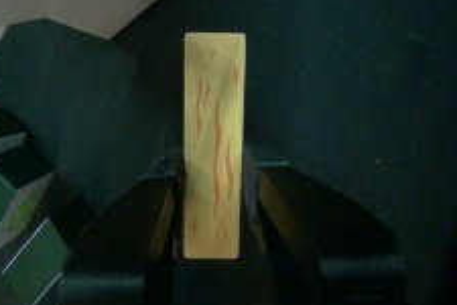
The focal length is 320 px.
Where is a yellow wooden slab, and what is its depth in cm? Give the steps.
Position in the image: (214, 64)
Edges: (185, 145), (240, 145)
Size in pixels = 240 - 185 = 55 px
Physical size ≈ 2.2 cm
Distance = focal length × physical size / size in pixels = 320 × 2.2 / 55 = 12.8 cm
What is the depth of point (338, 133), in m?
0.183
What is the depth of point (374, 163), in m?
0.181
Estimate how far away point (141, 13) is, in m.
0.197
